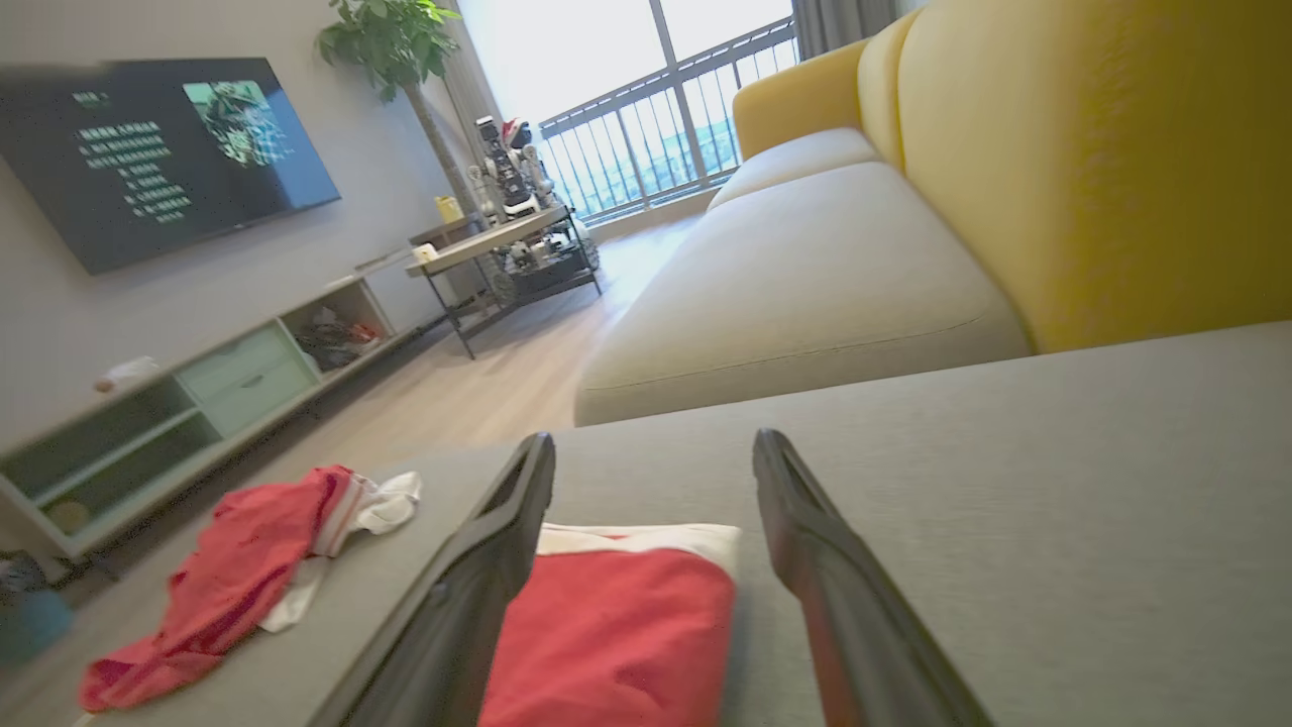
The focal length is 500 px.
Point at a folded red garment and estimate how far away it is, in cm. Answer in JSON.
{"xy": [615, 637], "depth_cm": 18.5}
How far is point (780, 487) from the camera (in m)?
0.088
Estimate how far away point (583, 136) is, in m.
3.433
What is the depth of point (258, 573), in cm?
37.6
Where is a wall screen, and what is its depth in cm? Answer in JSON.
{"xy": [160, 152], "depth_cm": 185.6}
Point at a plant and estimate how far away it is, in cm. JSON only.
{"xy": [388, 35], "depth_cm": 276.2}
